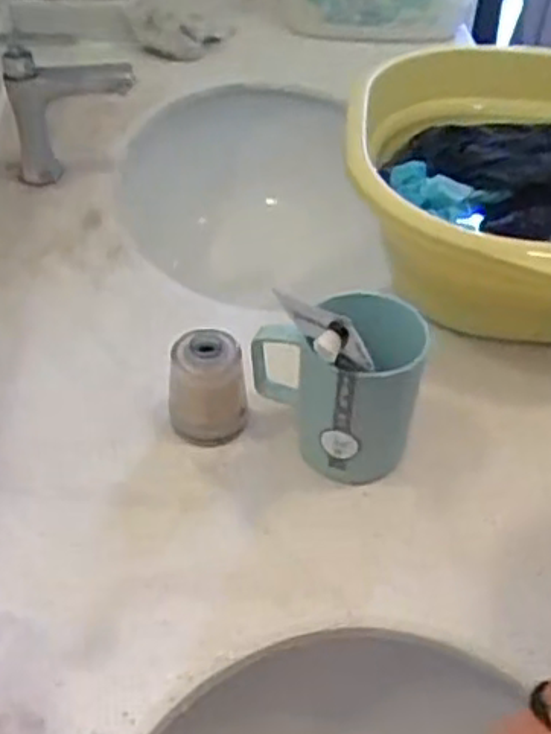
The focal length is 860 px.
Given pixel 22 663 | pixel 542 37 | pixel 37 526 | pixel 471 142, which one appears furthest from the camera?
pixel 542 37

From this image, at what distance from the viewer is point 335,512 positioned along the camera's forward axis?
22.20 inches

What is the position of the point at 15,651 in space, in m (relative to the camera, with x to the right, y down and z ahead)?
(-0.148, 0.162, 0.486)

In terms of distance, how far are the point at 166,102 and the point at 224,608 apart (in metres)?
0.651

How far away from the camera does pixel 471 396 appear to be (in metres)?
0.637

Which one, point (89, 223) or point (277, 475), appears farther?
point (89, 223)

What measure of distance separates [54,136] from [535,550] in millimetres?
591

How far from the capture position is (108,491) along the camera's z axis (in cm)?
57.4

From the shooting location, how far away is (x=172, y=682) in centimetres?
47.5

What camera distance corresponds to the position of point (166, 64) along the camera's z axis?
1.035 metres

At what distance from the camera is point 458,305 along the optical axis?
690mm

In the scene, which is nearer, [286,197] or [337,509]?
[337,509]

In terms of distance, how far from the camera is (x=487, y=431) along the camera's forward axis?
2.020 ft

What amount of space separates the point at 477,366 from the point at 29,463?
339 mm

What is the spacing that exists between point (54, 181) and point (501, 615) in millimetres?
602

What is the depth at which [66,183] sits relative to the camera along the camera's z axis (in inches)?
33.90

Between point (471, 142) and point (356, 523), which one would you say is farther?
point (471, 142)

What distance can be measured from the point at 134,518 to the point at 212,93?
2.035 feet

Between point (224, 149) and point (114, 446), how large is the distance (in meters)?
0.493

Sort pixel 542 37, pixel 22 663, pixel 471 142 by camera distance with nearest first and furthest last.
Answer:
pixel 22 663, pixel 471 142, pixel 542 37

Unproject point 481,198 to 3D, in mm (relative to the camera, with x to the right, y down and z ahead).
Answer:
(169, -138, 706)

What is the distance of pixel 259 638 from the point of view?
498 mm

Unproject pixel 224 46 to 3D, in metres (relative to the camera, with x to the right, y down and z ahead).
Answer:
(-0.065, -0.407, 1.106)
